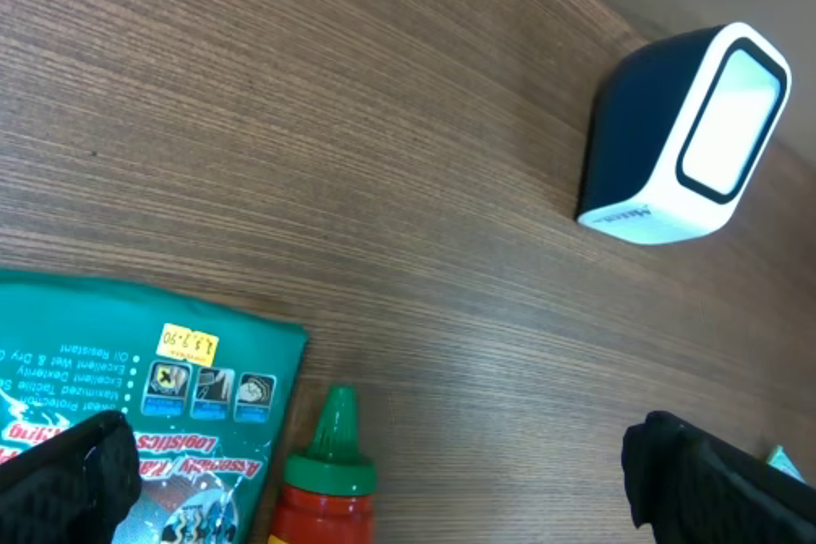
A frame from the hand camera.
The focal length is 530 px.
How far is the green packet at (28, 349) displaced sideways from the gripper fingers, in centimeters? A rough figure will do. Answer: Left 12 centimeters.
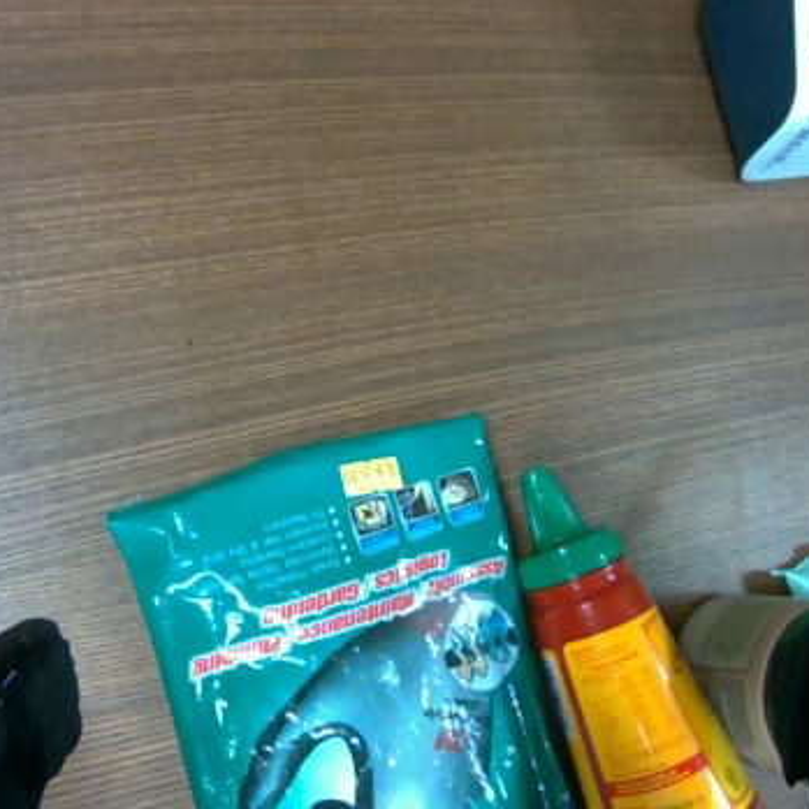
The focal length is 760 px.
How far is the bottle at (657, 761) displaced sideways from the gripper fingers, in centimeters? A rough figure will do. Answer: Right 8 centimeters.
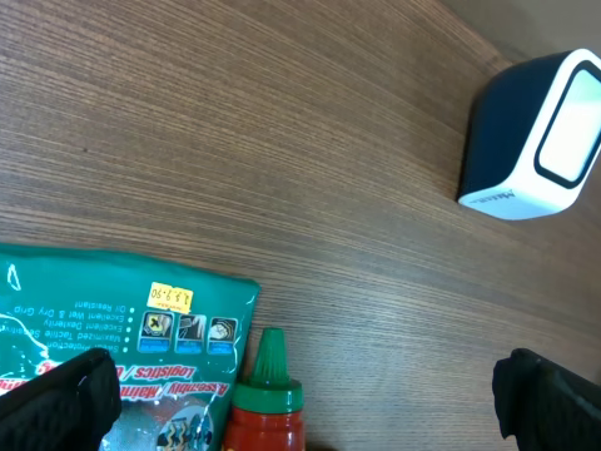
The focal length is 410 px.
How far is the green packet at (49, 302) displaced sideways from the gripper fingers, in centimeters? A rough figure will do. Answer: Left 12 centimeters.
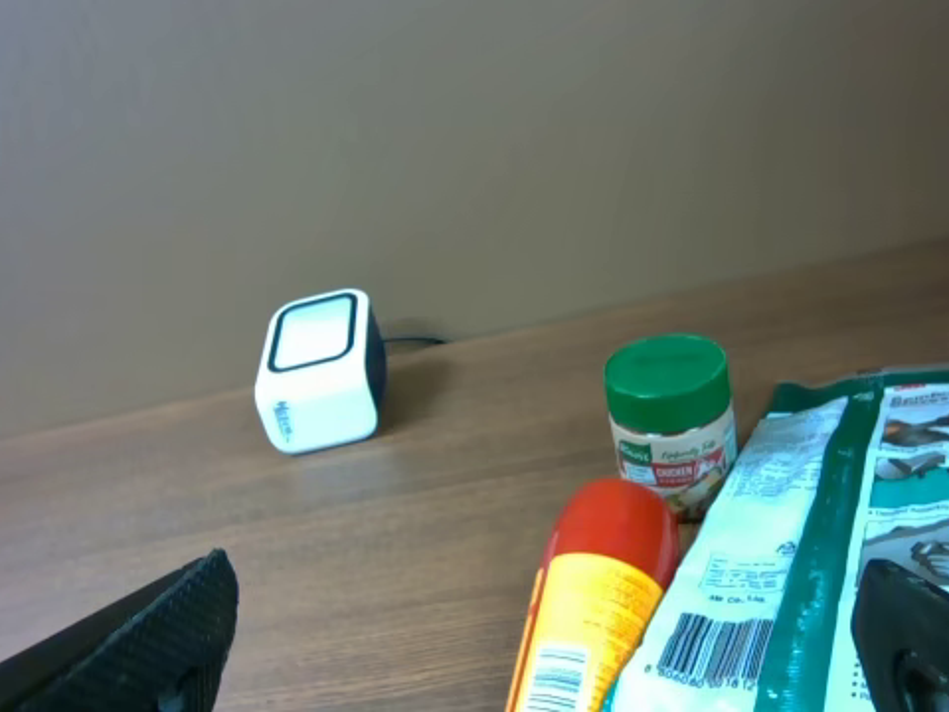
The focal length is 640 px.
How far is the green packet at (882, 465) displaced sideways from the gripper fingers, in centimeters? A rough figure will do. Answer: Right 15 centimeters.
